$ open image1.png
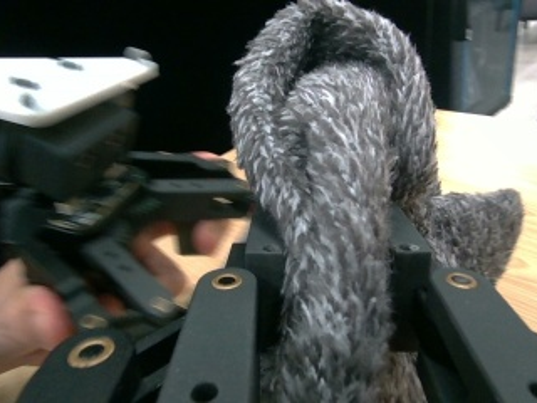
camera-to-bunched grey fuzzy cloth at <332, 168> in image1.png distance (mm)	76
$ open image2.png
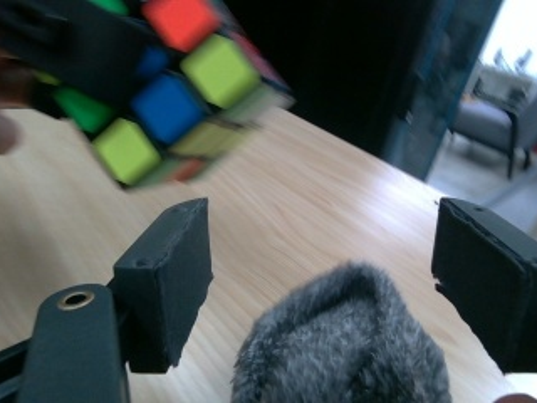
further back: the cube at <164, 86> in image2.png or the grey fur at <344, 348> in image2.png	grey fur
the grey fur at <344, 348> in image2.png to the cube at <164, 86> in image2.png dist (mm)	102
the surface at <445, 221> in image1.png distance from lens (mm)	125
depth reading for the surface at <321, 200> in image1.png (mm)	74
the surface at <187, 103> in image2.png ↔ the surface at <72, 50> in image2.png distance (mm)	31
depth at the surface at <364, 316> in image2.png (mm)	138
